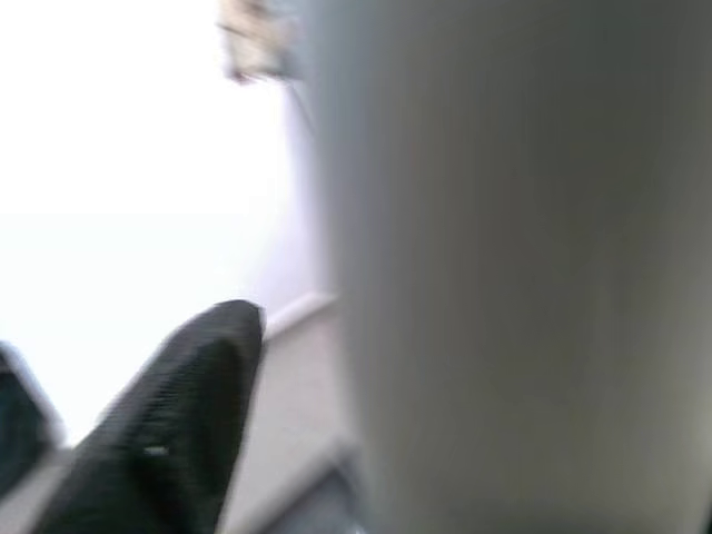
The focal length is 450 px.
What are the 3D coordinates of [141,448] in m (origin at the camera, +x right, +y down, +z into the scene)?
(-0.029, 0.026, 0.062)

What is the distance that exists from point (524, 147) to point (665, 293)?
1.56 inches

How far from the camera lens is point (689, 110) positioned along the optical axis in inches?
2.80

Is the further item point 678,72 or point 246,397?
point 246,397

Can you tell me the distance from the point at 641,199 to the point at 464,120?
1.29 inches

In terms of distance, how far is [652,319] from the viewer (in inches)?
3.28

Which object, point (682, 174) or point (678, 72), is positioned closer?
point (678, 72)

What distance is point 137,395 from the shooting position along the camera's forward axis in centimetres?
6.6

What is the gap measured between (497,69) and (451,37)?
0.042ft

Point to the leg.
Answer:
(513, 278)

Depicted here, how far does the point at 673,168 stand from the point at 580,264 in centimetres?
2.1

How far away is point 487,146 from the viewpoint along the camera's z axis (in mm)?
79

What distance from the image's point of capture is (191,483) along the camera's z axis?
64 mm

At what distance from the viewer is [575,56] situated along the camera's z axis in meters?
0.069

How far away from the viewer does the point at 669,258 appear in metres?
0.080

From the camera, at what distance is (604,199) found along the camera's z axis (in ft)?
0.249

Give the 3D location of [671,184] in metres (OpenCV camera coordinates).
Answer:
(0.053, -0.013, 0.075)
